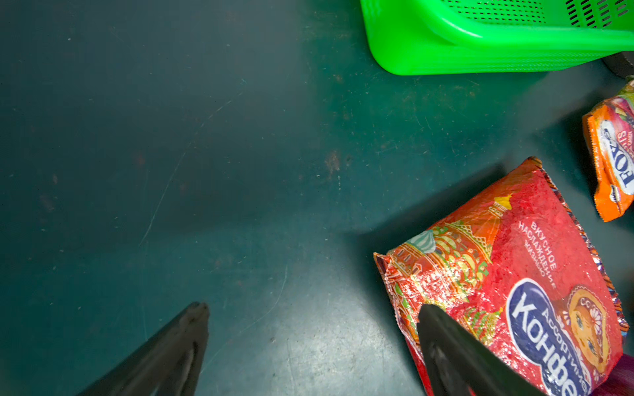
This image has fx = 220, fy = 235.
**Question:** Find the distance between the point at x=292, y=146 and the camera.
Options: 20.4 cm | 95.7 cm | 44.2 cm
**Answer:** 20.4 cm

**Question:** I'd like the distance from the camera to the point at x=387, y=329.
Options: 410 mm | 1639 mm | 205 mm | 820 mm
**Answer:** 205 mm

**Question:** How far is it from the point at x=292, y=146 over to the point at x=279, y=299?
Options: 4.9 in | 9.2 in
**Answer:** 4.9 in

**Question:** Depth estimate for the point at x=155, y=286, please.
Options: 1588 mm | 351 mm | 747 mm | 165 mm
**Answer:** 165 mm

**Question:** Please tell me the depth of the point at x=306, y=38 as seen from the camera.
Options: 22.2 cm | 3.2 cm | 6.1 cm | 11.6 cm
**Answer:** 22.2 cm

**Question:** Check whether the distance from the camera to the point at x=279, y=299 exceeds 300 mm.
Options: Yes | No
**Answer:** No

